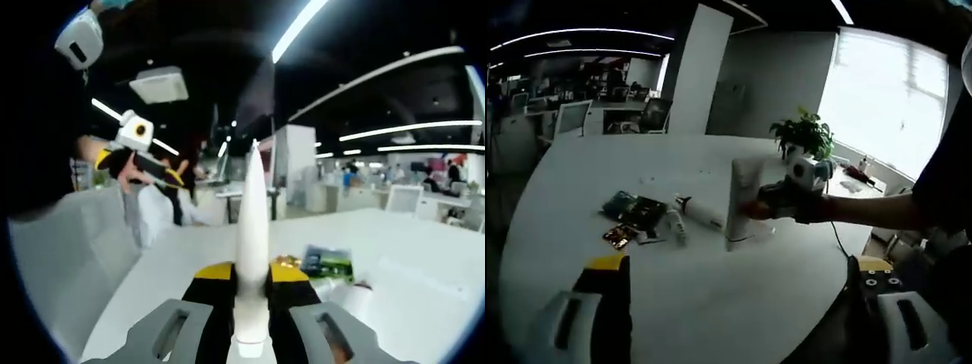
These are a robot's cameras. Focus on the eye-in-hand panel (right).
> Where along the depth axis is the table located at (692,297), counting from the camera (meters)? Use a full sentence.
Relative to the camera, the table located at (692,297) sits at a depth of 0.26 metres.
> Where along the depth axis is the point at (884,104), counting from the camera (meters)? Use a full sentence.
Relative to the camera, the point at (884,104) sits at a depth of 1.59 metres.
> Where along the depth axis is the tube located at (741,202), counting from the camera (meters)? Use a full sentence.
Relative to the camera, the tube located at (741,202) sits at a depth of 0.29 metres.
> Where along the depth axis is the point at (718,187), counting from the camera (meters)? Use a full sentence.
Relative to the camera, the point at (718,187) sits at a depth of 0.64 metres.
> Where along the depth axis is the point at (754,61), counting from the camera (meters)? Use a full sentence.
Relative to the camera, the point at (754,61) sits at a depth of 3.00 metres.
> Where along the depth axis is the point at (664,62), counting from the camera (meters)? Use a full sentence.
Relative to the camera, the point at (664,62) sits at a depth of 4.84 metres.
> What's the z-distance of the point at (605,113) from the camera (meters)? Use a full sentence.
Measured from the camera, the point at (605,113) is 1.84 metres away.
